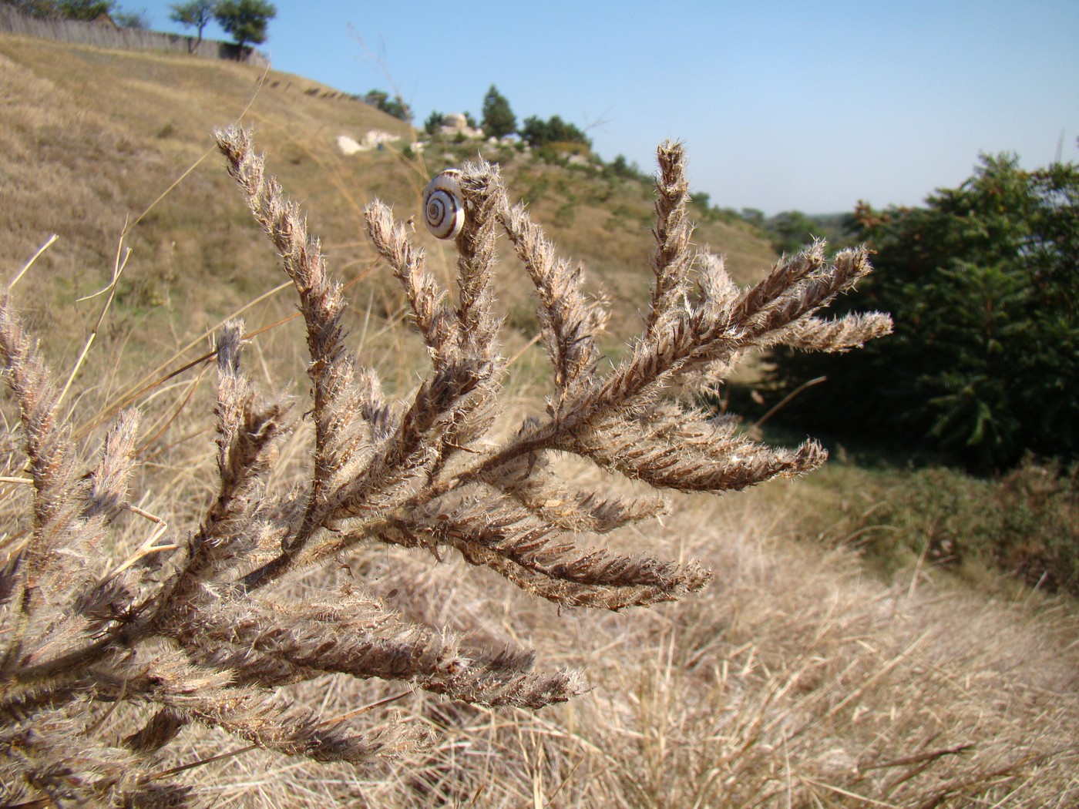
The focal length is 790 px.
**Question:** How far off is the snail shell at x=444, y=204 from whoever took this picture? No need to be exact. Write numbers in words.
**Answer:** six inches

